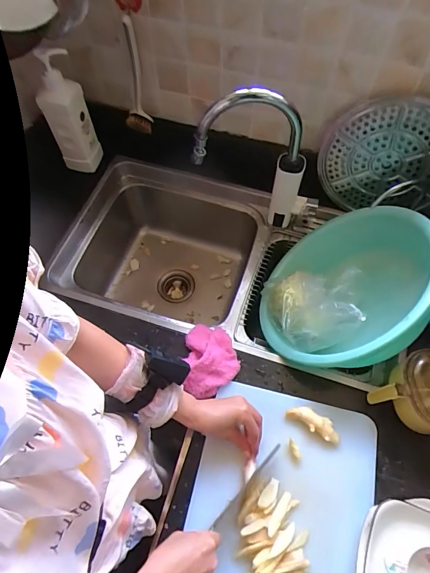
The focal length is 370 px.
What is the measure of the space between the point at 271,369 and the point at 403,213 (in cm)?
40.7

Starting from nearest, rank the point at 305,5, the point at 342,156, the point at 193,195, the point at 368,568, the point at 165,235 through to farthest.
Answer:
the point at 368,568
the point at 305,5
the point at 342,156
the point at 193,195
the point at 165,235

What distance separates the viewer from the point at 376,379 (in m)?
0.767

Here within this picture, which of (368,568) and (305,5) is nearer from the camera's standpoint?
(368,568)

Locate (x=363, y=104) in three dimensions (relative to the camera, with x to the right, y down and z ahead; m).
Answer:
(0.281, -0.344, 0.694)

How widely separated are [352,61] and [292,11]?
0.138 metres

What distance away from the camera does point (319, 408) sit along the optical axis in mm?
681

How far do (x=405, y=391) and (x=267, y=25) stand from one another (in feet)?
2.251

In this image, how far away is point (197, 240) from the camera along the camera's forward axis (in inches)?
43.02

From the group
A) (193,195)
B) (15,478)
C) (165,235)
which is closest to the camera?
(15,478)

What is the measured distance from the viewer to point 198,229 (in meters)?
1.063

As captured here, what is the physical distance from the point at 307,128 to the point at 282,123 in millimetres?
55

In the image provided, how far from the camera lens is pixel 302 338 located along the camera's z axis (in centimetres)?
72.3

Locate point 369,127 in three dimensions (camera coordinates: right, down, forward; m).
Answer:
(0.307, -0.317, 0.731)

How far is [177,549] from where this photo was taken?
485mm

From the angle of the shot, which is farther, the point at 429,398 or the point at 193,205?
the point at 193,205

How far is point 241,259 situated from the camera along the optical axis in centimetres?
108.0

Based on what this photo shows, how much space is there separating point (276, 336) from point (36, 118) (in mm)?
789

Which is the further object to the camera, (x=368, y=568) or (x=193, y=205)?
(x=193, y=205)

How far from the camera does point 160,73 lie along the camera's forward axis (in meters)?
0.787

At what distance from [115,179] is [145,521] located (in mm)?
804

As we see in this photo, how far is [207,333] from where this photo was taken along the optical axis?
75.0 cm

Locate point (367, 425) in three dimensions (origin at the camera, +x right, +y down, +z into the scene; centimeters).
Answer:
(28.0, 25.6, 67.5)
